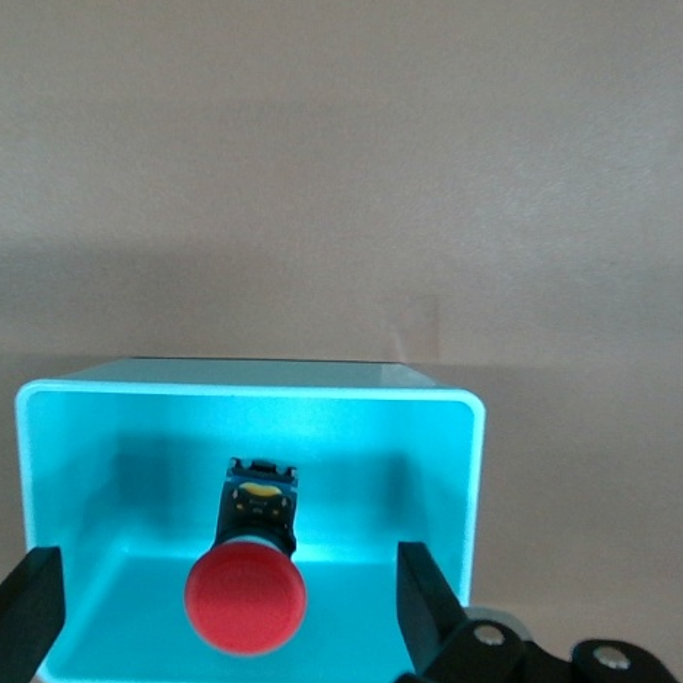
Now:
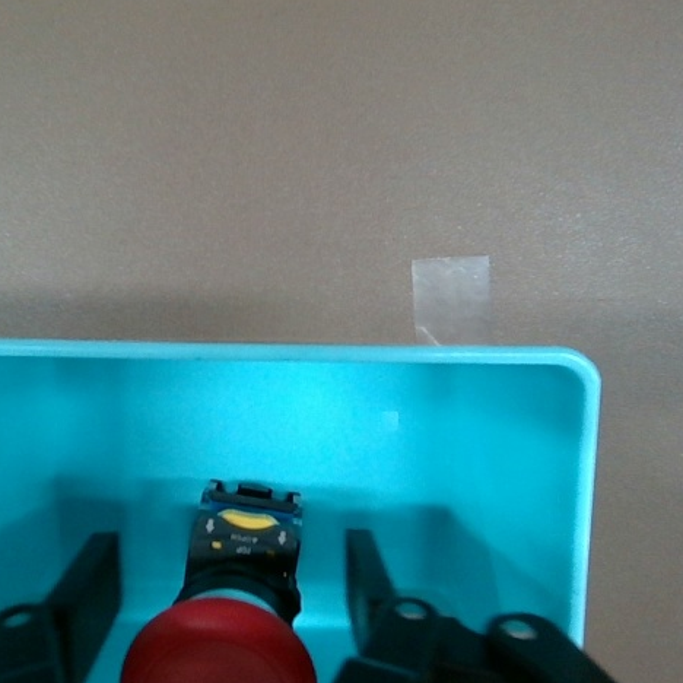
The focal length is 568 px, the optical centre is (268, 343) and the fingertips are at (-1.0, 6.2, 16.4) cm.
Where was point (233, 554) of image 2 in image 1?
[251, 513]
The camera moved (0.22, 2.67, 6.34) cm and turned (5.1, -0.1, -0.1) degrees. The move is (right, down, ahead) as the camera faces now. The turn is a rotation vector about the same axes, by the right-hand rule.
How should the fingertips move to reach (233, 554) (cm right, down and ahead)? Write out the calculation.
Same point in image 1: (251, 513)
Lens distortion: small
With the camera's turn undone = (251, 513) rotated by (-5.1, 0.1, 0.1) degrees = (251, 570)
Parallax in x = 251 - 233 = 18 px
Pixels from centre = 251 - 268 = -17 px
Depth = (focal length * move right - pixels from centre * move ahead) / parallax = (568 * 0.22 - (-17) * 6.34) / 18 = (124.96 - (-107.78)) / 18 = 232.74 / 18 = 12.9 cm
Right of the camera = (x - centre x) * depth / focal length = (233 - 268) * 12.9 / 568 = -0.8 cm
Down from the camera = (y - centre y) * depth / focal length = (554 - 343) * 12.9 / 568 = 4.8 cm
From the fingertips = (right, down, depth) - fingertips = (-0.8, 4.8, 12.9) - (-1.0, 6.2, 16.4) = (0.2, -1.4, -3.5) cm
Between the fingers? maybe
